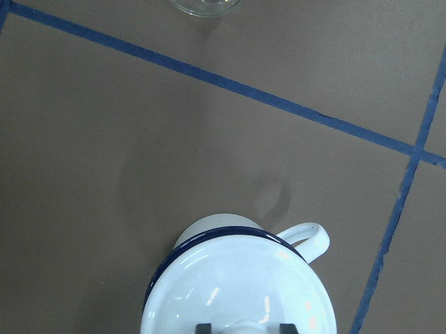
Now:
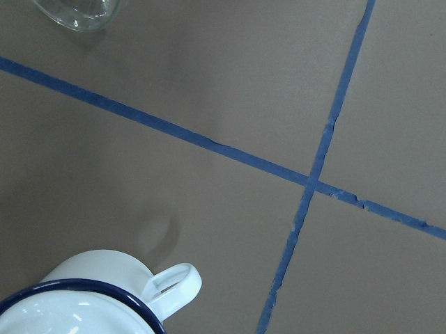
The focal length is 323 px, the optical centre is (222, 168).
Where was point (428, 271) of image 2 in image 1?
out of view
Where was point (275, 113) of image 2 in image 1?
[380, 85]
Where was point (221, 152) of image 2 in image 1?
[328, 124]
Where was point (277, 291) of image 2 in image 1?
[384, 256]
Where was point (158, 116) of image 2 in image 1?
[270, 92]
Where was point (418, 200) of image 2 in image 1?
out of view
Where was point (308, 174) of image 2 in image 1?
[413, 143]
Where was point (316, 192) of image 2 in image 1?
[421, 161]
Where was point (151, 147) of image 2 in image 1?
[264, 121]
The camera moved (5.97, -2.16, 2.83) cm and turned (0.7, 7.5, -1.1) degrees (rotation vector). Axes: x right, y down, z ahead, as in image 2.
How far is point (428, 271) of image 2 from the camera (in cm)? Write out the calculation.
In image 1: out of view, so can't triangulate
Estimated depth ≈ 31.8 cm
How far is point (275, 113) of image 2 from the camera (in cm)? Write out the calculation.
In image 1: (380, 85)
Lens distortion: small
Corrected for the turn = (380, 85) rotated by (-0.7, -7.5, 1.1) degrees = (332, 96)
Disparity in x = 332 − 275 = 57 px
Pixels from centre = 332 − 222 = 110 px
Depth = (focal length × move right − pixels from centre × move ahead) / disparity = (323 × 5.97 − 110 × 2.83) / 57 = (1928.31 − 311.3) / 57 = 1617.01 / 57 = 28.4 cm
